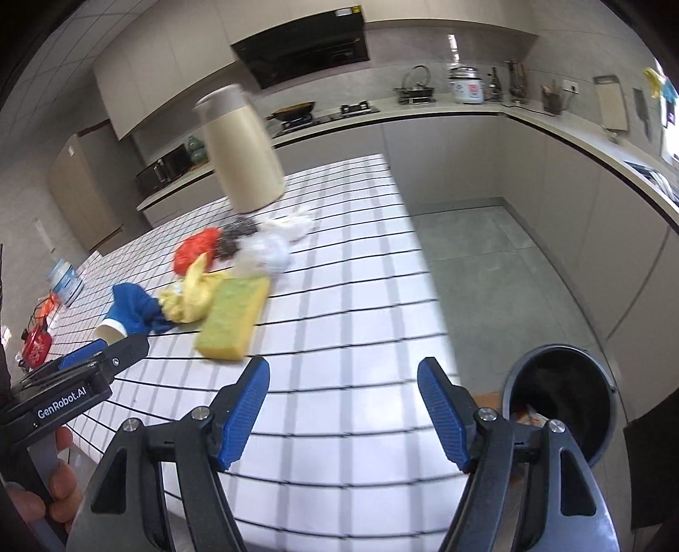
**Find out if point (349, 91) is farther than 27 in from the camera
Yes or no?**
Yes

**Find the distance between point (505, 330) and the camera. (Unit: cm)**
107.2 cm

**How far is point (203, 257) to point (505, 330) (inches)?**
49.7 in

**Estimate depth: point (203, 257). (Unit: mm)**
308 mm

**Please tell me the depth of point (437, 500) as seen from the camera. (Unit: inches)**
4.6 in

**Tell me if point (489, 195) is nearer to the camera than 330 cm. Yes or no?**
Yes

